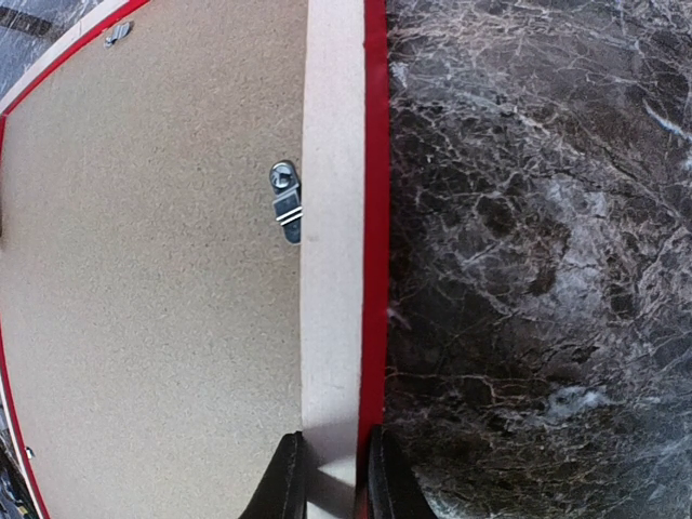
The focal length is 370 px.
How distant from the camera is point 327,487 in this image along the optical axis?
0.09 m

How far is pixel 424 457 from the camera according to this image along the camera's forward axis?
9.5 cm

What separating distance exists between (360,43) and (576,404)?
105mm

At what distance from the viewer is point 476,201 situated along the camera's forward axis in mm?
88

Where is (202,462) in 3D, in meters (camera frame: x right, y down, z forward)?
(-0.051, 0.077, 0.121)

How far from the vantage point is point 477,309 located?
0.09m

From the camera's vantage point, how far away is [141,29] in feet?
0.41

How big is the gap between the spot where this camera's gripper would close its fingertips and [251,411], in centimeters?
3.2

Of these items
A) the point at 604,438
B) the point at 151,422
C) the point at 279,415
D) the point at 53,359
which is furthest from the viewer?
the point at 53,359

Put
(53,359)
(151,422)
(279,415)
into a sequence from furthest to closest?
(53,359) → (151,422) → (279,415)

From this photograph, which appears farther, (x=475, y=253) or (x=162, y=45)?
(x=162, y=45)

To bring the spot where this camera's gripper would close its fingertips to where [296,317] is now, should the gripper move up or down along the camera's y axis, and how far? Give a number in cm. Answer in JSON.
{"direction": "up", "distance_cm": 3.6}

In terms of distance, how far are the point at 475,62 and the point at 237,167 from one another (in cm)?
7.5

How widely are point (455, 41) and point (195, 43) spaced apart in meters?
0.09

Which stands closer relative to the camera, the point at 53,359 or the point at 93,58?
the point at 93,58

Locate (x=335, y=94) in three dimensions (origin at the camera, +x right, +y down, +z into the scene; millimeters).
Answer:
(0, -37, 78)

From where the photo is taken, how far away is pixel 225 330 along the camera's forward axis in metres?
0.11

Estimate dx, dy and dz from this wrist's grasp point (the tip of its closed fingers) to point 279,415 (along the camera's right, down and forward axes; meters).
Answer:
(-0.018, -0.004, 0.012)

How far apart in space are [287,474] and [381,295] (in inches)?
1.90

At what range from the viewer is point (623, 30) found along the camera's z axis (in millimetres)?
67

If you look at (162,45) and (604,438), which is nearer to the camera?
(604,438)

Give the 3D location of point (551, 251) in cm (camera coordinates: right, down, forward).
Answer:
(5.3, -0.2, 8.1)

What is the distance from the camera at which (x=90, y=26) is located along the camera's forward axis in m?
0.14

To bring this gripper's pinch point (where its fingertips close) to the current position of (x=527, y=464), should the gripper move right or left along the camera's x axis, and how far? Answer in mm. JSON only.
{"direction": "right", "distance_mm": 53}

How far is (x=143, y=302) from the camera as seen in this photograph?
0.13 m

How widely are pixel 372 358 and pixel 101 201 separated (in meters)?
0.13

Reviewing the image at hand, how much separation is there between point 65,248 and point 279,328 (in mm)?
131
